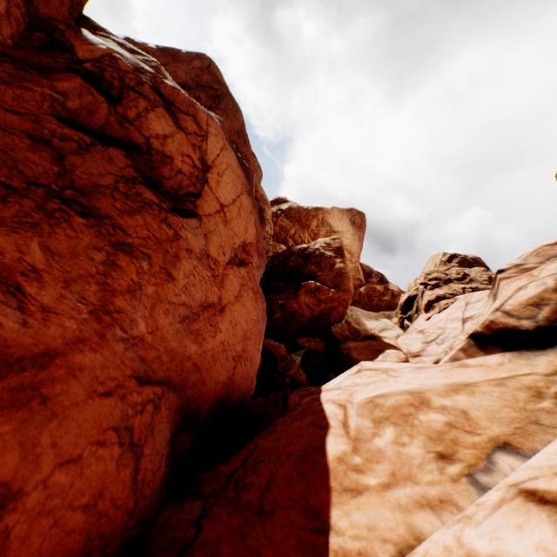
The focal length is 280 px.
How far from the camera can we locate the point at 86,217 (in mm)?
6168

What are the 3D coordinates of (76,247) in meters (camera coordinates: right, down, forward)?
(-4.08, -0.62, 5.61)

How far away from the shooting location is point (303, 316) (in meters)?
28.2

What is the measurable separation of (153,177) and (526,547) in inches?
451

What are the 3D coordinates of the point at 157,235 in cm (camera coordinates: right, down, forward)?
(-345, -123, 798)

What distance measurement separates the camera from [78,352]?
4.66 m

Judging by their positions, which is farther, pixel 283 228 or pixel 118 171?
pixel 283 228

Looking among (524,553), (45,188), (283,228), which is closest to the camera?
(524,553)

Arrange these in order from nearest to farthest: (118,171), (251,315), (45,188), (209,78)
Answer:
(45,188) → (118,171) → (251,315) → (209,78)

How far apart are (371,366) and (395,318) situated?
2689cm

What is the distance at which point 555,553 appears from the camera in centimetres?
238

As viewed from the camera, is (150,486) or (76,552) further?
(150,486)

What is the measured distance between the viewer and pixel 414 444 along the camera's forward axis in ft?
18.4

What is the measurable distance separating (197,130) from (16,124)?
19.9ft

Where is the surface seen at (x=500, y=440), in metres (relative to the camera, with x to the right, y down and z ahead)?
(4.13, 3.02, 5.18)

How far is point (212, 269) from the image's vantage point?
9891mm

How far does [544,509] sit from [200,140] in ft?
43.4

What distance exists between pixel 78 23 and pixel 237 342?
14.4m

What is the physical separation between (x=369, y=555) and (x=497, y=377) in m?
4.83

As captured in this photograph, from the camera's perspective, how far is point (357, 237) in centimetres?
4978

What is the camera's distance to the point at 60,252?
17.3 ft

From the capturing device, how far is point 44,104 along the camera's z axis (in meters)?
7.72

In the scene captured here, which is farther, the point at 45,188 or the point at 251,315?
the point at 251,315
